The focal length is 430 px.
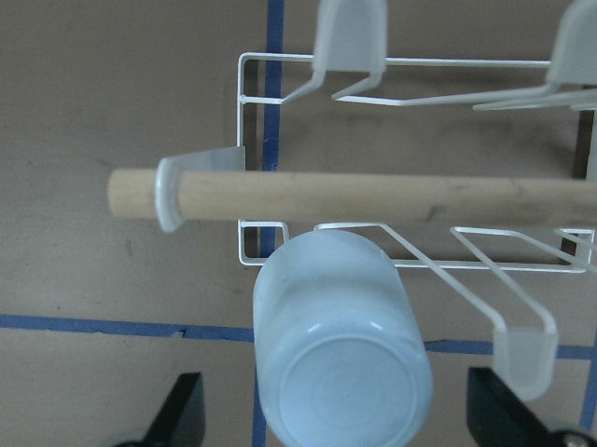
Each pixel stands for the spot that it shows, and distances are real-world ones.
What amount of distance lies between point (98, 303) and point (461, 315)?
0.251 m

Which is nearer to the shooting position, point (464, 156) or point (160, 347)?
point (464, 156)

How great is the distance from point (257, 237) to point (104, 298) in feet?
0.378

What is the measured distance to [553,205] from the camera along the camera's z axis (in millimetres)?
110

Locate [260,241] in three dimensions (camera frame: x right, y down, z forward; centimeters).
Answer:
(-2.7, 1.2, 29.0)

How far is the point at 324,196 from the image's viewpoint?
10.9cm

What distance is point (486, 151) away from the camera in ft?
0.913

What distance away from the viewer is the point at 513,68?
269mm

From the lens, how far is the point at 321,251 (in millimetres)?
181

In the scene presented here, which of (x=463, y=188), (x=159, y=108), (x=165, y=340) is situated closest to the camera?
(x=463, y=188)

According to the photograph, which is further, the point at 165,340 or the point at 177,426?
the point at 165,340

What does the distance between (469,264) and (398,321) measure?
16.9 cm

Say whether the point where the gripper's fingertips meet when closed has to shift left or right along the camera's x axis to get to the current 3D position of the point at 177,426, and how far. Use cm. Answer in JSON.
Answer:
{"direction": "left", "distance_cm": 4.4}

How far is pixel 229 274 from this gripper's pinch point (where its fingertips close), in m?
0.150

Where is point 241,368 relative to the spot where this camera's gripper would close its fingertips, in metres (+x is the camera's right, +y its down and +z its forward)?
(-0.054, 0.045, 0.148)

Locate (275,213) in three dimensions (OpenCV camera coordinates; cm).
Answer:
(-0.6, -0.3, 11.1)

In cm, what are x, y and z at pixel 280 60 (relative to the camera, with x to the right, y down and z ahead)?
(-1.2, -10.1, 26.9)

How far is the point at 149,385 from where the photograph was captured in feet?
1.021

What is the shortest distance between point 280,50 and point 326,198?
189mm

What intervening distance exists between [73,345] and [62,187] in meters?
0.112

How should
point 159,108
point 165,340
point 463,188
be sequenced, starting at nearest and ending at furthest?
1. point 463,188
2. point 159,108
3. point 165,340

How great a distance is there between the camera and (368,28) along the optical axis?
0.390 feet

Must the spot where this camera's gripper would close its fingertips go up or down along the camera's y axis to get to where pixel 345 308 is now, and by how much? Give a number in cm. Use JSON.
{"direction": "up", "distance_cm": 3.0}

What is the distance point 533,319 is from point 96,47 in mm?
339

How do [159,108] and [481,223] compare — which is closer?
[481,223]

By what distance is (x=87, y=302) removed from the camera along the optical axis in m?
0.300

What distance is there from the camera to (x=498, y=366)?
5.54 inches
